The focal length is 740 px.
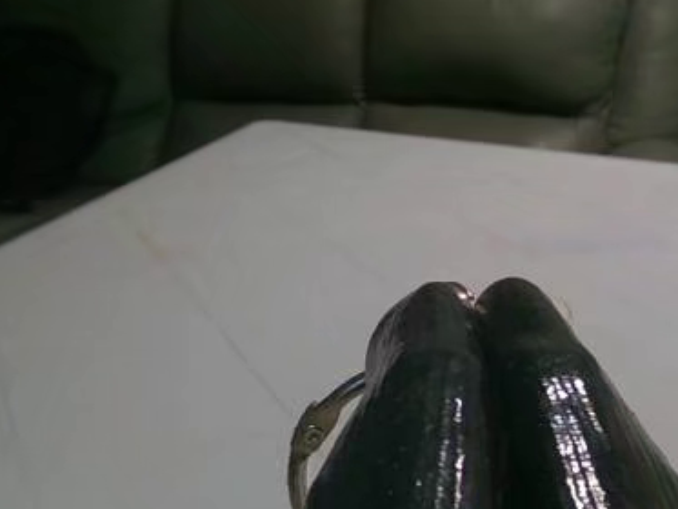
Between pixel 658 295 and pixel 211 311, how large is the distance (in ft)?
0.90

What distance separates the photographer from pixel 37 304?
45.7 centimetres

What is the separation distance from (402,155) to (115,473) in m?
0.61

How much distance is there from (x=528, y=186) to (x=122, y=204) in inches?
15.76

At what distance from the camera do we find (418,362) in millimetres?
73

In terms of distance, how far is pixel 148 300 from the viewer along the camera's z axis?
45.8cm

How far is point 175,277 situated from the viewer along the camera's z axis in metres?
0.49

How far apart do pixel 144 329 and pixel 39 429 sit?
0.09 m

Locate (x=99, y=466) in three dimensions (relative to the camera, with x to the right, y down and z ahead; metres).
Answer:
(-0.099, 0.088, 0.316)

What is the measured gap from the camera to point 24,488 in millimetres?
306

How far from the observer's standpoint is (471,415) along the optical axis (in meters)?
0.07

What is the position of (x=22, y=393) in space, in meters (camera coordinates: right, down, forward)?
(-0.149, 0.067, 0.368)

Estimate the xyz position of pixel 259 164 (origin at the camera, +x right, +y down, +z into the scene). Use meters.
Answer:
(-0.087, -0.099, 0.838)

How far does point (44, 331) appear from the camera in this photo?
42.5cm

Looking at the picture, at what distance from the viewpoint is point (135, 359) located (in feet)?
1.29

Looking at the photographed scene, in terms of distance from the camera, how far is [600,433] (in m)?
0.06
